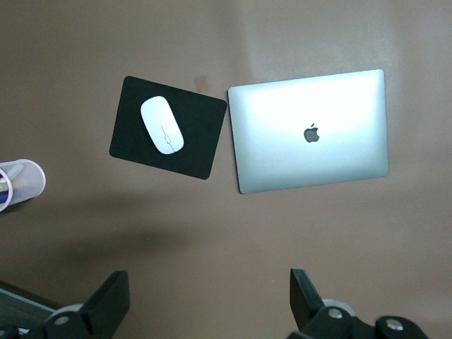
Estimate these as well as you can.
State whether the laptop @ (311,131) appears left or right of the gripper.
Should be right.
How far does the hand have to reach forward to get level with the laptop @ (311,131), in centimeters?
Approx. 38 centimeters.
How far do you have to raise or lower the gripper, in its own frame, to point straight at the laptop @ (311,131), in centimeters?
It's 11 centimeters up.
